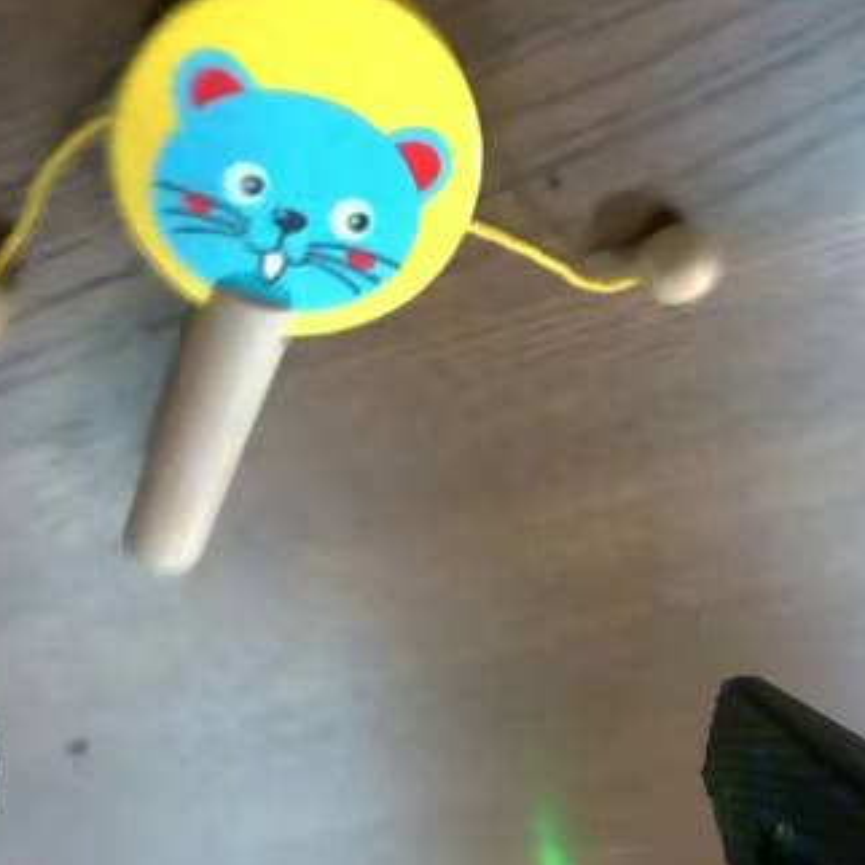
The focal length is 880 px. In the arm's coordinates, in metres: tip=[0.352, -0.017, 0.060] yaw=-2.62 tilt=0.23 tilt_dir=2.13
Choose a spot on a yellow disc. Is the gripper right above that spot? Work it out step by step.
Yellow disc: at (294, 157)
Going straight down, the gripper lands at: (349, 350)
Gap right in the picture ≈ -0.008 m
Gap up in the picture ≈ 0.039 m
Picture right, in the arm's axes = (cos(yaw), sin(yaw)) = (cos(-2.62), sin(-2.62)) = (-0.867, -0.498)
Picture up, in the arm's axes = (-sin(yaw), cos(yaw)) = (0.498, -0.867)
Move = gap right * picture right + gap up * picture up = -0.008 * (-0.867, -0.498) + 0.039 * (0.498, -0.867) = (0.026, -0.030) m
Target = tip + move = (0.352, -0.017) + (0.026, -0.030) = (0.378, -0.047) m
Distance to move = sqrt(0.026^2 + (-0.030)^2) = 0.040 m
Lined up (within 0.02 m)? 0.040 >= 0.02, so no
